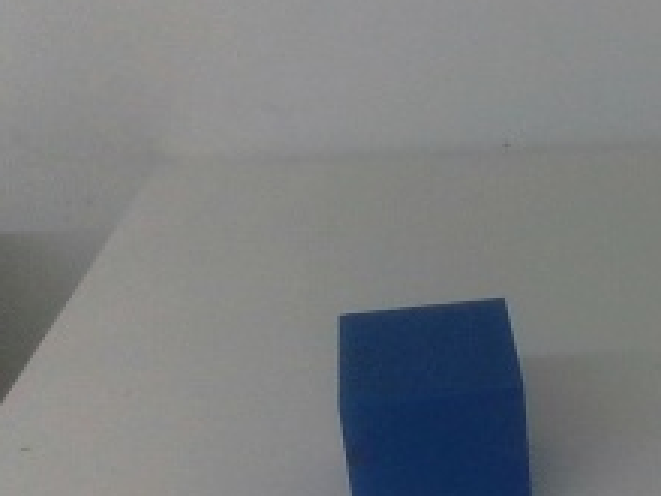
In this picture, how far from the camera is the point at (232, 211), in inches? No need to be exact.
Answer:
25
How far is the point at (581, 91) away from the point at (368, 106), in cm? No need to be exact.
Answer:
10
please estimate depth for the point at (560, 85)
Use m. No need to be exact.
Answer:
0.62
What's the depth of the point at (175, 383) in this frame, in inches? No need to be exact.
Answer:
19
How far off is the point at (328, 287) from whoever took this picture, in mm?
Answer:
542
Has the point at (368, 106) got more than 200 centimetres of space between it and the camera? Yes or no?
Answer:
No.
